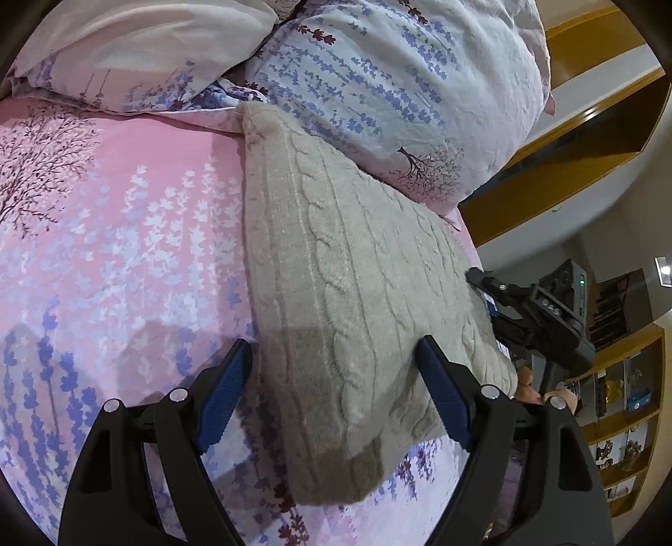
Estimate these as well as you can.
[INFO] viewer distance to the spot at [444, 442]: 198 mm
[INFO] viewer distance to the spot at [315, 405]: 91 mm
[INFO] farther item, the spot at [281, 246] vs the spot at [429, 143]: The spot at [429, 143]
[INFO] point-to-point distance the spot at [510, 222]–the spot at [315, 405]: 1675 mm
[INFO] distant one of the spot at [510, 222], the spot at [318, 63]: The spot at [510, 222]
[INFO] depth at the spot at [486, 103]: 203 mm
